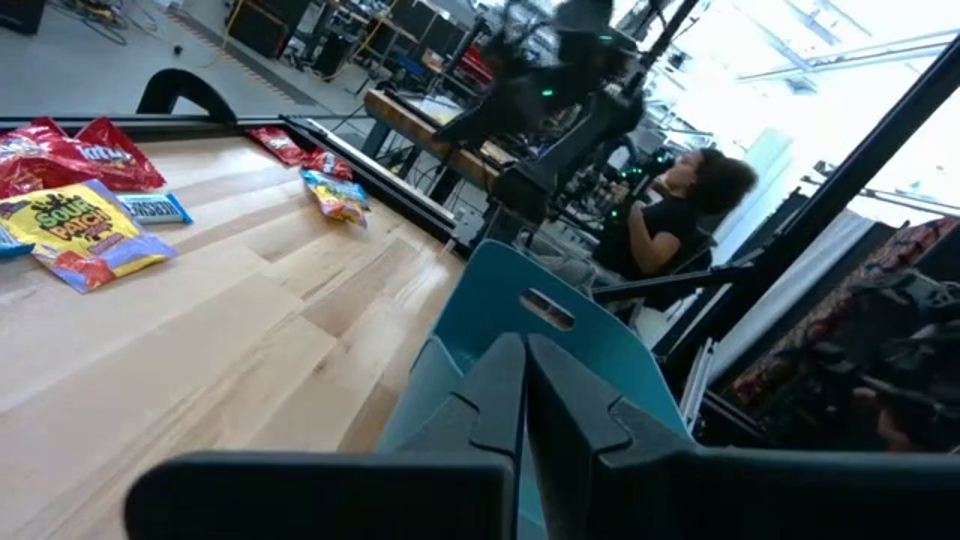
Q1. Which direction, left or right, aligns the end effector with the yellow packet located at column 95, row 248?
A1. Going by the photo, left.

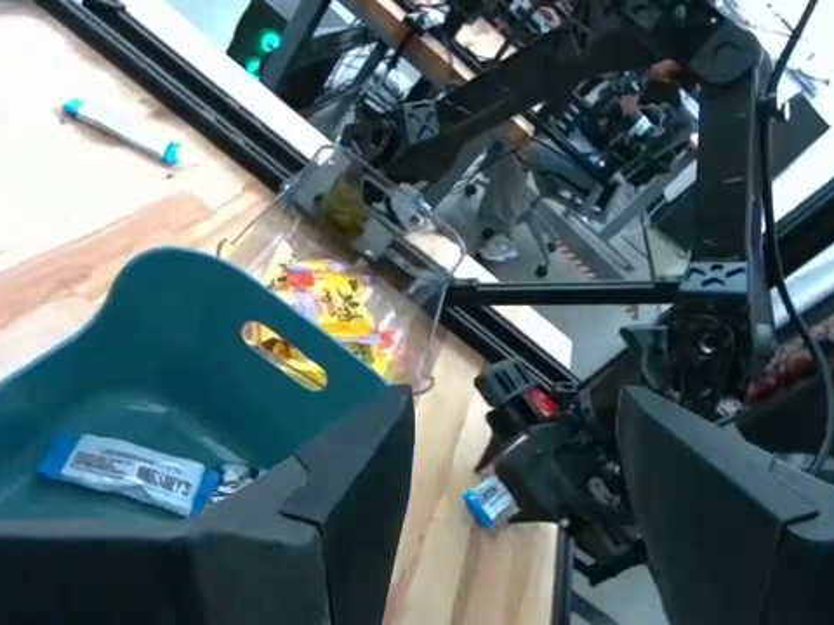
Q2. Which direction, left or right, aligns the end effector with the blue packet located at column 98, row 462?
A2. Going by the photo, left.

